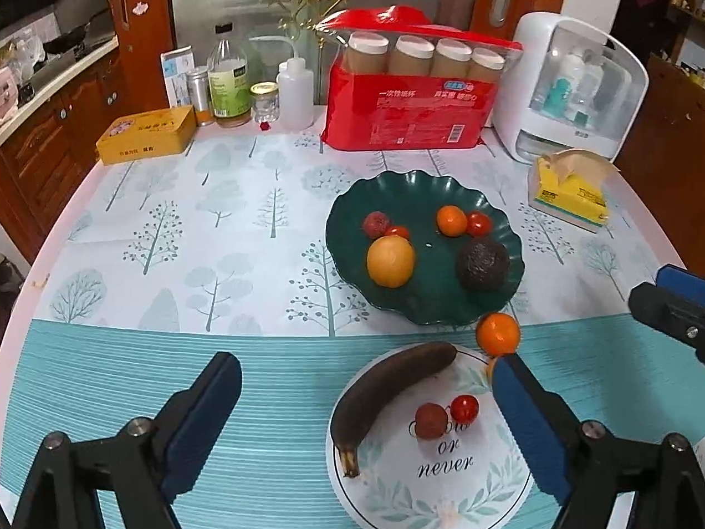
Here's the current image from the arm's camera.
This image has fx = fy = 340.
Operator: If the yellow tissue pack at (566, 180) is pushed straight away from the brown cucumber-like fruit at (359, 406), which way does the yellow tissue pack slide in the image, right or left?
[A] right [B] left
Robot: [A]
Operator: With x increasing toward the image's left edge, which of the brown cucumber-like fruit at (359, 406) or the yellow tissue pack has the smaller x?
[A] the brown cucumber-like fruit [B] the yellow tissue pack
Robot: [B]
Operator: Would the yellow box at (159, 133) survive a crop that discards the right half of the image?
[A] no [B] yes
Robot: [B]
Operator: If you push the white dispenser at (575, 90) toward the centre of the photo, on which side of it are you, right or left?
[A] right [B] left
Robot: [A]
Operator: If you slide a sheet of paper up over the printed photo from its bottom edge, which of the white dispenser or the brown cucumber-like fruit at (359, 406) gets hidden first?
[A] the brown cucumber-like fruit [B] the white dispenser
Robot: [A]
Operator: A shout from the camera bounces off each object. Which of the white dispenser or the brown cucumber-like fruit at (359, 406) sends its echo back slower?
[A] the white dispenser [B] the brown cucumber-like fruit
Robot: [A]
